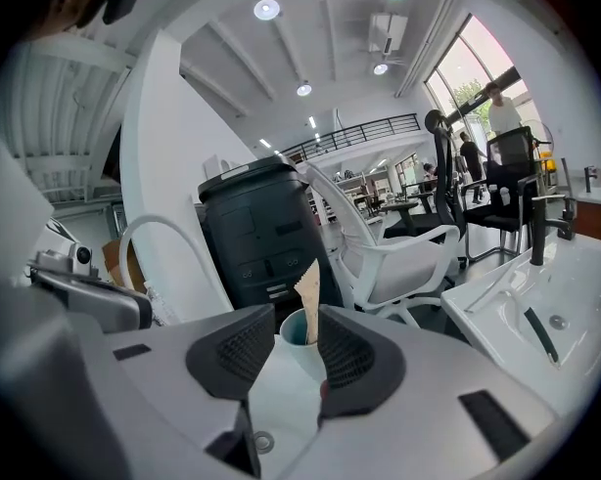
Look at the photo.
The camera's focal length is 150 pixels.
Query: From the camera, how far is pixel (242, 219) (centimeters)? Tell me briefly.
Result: 63.5cm.
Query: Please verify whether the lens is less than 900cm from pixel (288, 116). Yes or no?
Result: Yes
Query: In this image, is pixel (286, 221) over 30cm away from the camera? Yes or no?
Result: Yes
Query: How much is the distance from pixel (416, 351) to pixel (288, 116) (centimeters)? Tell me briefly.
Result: Roughly 637.1cm.
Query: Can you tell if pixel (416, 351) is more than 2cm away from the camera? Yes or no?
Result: Yes
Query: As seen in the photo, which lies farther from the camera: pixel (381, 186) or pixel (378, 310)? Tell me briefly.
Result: Probably pixel (381, 186).
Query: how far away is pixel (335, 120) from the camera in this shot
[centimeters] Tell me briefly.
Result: Roughly 460.4cm.
